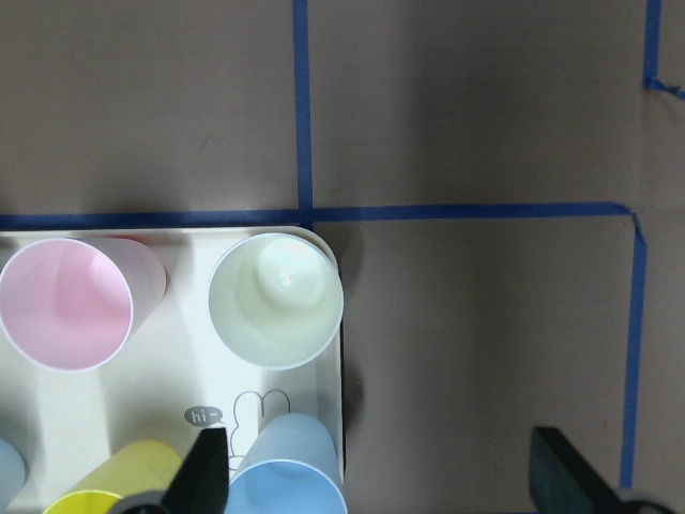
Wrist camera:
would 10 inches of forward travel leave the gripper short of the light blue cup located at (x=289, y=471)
No
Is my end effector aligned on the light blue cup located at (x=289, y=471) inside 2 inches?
No
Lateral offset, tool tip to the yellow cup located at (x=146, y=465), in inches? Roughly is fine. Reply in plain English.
The lateral move that lines the hand up with the yellow cup located at (x=146, y=465) is 6 inches to the left.
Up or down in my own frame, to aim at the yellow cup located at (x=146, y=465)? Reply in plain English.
From the wrist cam's viewpoint, getting the tool on the yellow cup located at (x=146, y=465) means going down.
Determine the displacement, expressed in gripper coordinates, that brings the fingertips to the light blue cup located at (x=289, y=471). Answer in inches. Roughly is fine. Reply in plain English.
In the end effector's own frame, reaching the light blue cup located at (x=289, y=471) takes a move of 2 inches to the left, 4 inches down and 7 inches forward.
